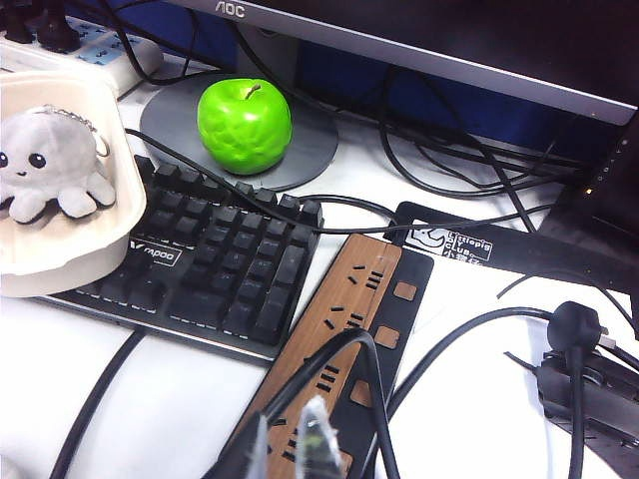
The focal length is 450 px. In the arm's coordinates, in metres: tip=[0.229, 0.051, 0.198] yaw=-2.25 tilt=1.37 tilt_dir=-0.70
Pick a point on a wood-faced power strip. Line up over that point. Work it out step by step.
Wood-faced power strip: pixel (336, 296)
Going straight down, the gripper lands: below the picture
Offset right in the picture: about 0.033 m
Offset up in the picture: about 0.156 m
Picture right, in the arm's axes = (cos(yaw), sin(yaw)) = (cos(-2.25), sin(-2.25)) = (-0.628, -0.778)
Picture up, in the arm's axes = (-sin(yaw), cos(yaw)) = (0.778, -0.628)
Move = offset right * picture right + offset up * picture up = 0.033 * (-0.628, -0.778) + 0.156 * (0.778, -0.628) = (0.101, -0.124) m
Goal = tip + move = (0.229, 0.051) + (0.101, -0.124) = (0.330, -0.073) m
Length of the move = sqrt(0.101^2 + (-0.124)^2) = 0.160 m
Lined up before the move (within 0.02 m)? 0.160 >= 0.02, so no
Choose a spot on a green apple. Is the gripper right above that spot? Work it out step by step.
Green apple: pixel (245, 124)
Going straight down, the gripper lands: below the picture
Offset right in the picture: about -0.050 m
Offset up in the picture: about 0.281 m
Picture right, in the arm's axes = (cos(yaw), sin(yaw)) = (cos(-2.25), sin(-2.25)) = (-0.628, -0.778)
Picture up, in the arm's axes = (-sin(yaw), cos(yaw)) = (0.778, -0.628)
Move = offset right * picture right + offset up * picture up = -0.050 * (-0.628, -0.778) + 0.281 * (0.778, -0.628) = (0.250, -0.138) m
Goal = tip + move = (0.229, 0.051) + (0.250, -0.138) = (0.479, -0.087) m
Length of the move = sqrt(0.250^2 + (-0.138)^2) = 0.286 m
Lined up (within 0.02 m)? 0.286 >= 0.02, so no
